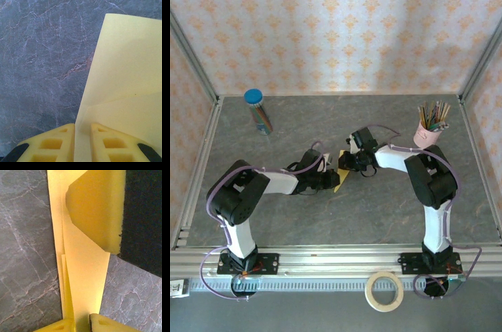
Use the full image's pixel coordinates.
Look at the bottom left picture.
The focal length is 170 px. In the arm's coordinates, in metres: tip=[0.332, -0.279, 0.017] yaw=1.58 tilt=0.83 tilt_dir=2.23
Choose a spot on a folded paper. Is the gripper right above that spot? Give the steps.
Folded paper: at (84, 269)
Spot straight below the gripper: (79, 321)
Gap right in the image ~ 0.004 m
Gap up in the image ~ 0.030 m
Image right, in the arm's axes = (cos(yaw), sin(yaw)) = (cos(1.58), sin(1.58)) = (-0.009, 1.000)
Image up, in the arm's axes = (-sin(yaw), cos(yaw)) = (-1.000, -0.009)
Move = gap right * image right + gap up * image up = 0.004 * (-0.009, 1.000) + 0.030 * (-1.000, -0.009) = (-0.030, 0.004) m
Goal = tip + move = (0.332, -0.279) + (-0.030, 0.004) = (0.302, -0.275) m
Distance to move = sqrt((-0.030)**2 + 0.004**2) = 0.030 m
Lined up (within 0.02 m)? 0.030 >= 0.02, so no
